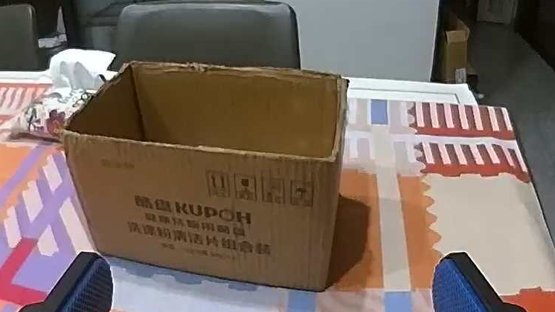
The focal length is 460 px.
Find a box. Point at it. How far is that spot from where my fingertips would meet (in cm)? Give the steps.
Where the fingertips would meet: at (276, 253), depth ~ 12.9 cm
Box: at (205, 170), depth ~ 34.2 cm
Forward = object depth - fingertip depth = 34.2 - 12.9 = 21.3 cm
Right of the fingertips ~ -5.1 cm
Down from the fingertips ~ -0.4 cm
Distance = sqrt(forward**2 + right**2 + down**2) = sqrt(21.3**2 + (-5.1)**2 + (-0.4)**2) = 21.9 cm
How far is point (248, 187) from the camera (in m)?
0.34
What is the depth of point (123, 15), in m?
0.87
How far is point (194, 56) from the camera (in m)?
0.86
